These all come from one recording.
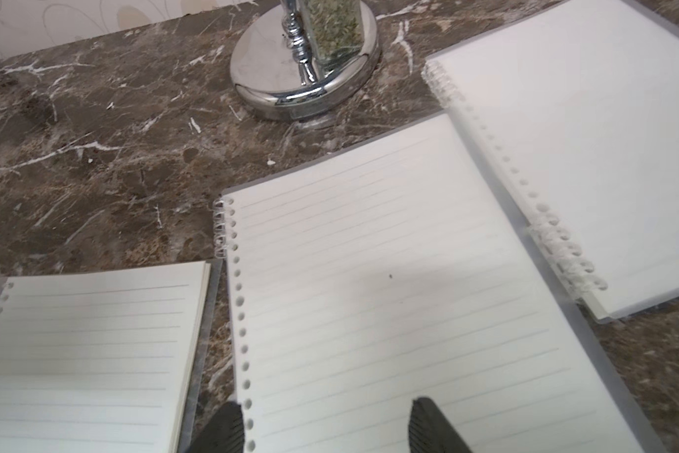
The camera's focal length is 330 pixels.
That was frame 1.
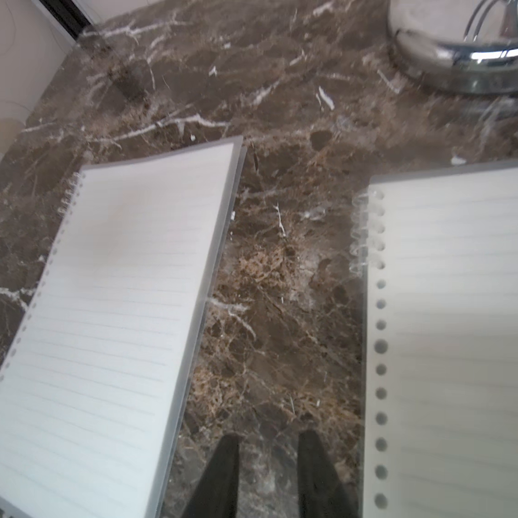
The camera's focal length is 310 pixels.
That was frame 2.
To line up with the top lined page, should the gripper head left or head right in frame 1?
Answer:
right
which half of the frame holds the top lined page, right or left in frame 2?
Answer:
left
